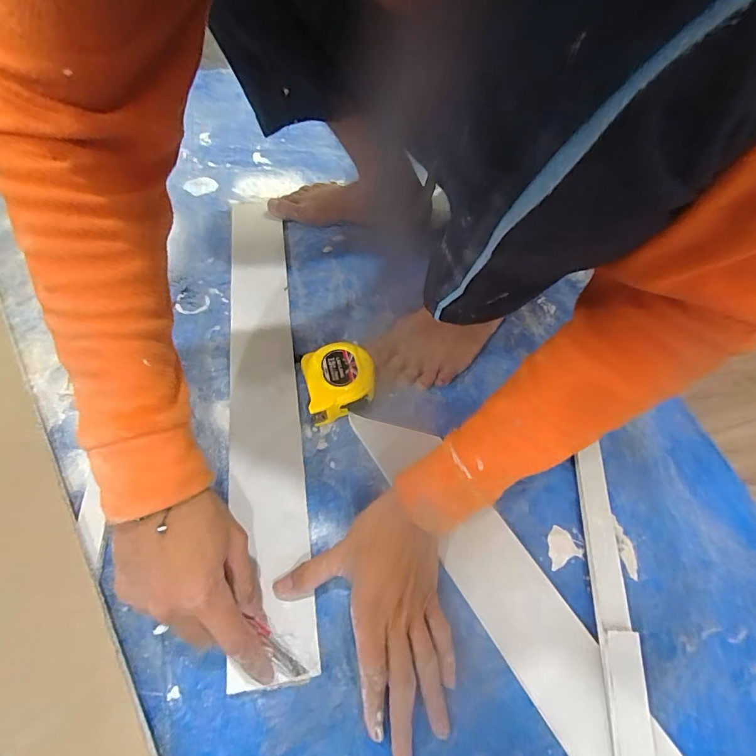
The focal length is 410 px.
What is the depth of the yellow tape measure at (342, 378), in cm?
45.3
